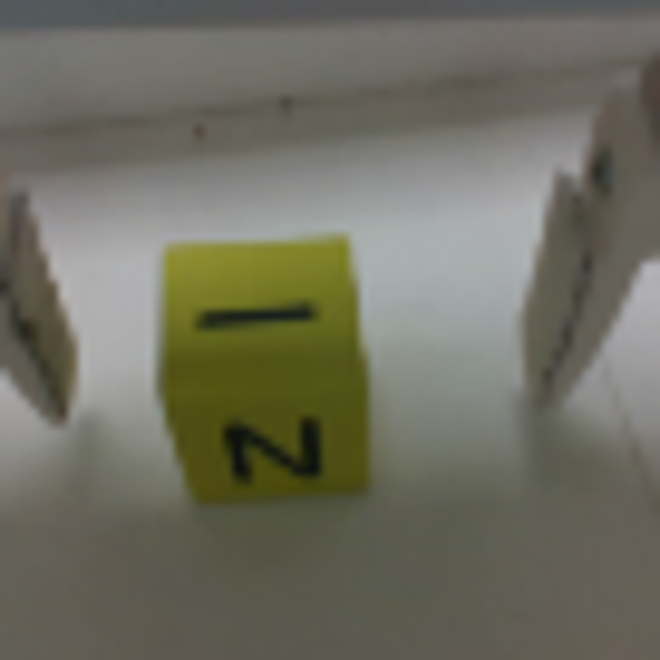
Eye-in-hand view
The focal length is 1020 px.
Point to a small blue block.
No small blue block in view, so I can't say.
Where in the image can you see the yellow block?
266,363
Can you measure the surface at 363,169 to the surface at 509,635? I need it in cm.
11.0 centimetres
